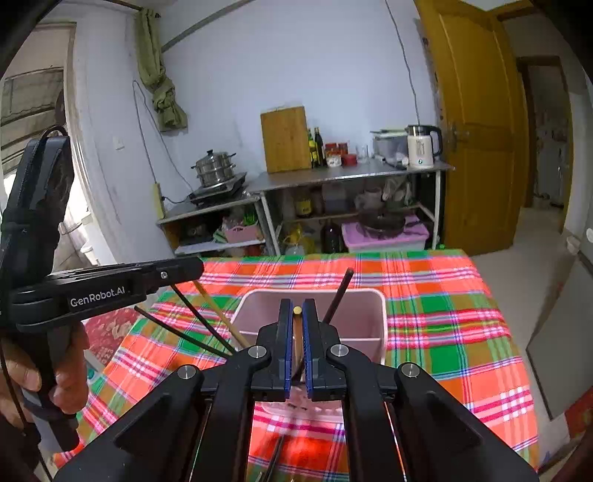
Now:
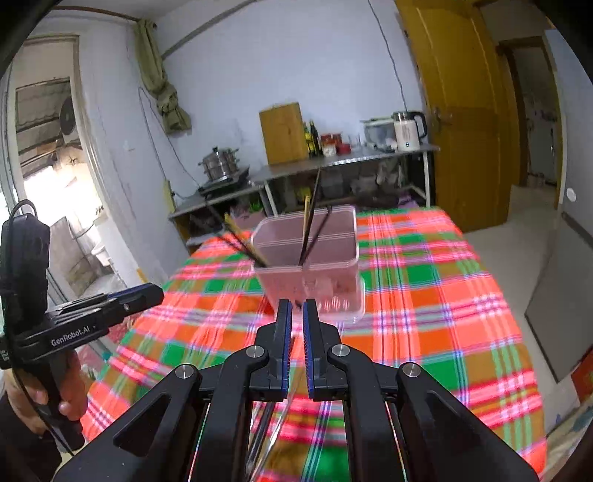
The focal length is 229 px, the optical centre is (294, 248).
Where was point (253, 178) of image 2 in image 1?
[249, 187]
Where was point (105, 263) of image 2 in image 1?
[93, 262]
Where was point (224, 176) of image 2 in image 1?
[218, 183]
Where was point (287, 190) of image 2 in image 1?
[285, 202]
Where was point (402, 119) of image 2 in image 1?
[417, 133]
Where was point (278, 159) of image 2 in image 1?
[277, 168]
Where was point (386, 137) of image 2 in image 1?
[396, 151]
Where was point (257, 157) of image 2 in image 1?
[255, 163]
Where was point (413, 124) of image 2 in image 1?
[429, 140]
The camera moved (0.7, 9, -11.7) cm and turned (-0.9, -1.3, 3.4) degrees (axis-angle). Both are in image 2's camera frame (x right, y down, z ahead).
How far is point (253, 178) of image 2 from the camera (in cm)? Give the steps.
In image 1: (249, 187)
Lens distortion: small
Without the rotation = (249, 187) rotated by (0.9, 1.3, -3.4) degrees = (251, 186)
Shift in y = 186 - 178 = 8 px, too small to triangulate
Estimated depth ≈ 140.3 cm
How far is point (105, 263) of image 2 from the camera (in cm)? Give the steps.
In image 1: (93, 262)
Lens distortion: too large to triangulate
Estimated depth ≈ 198.6 cm
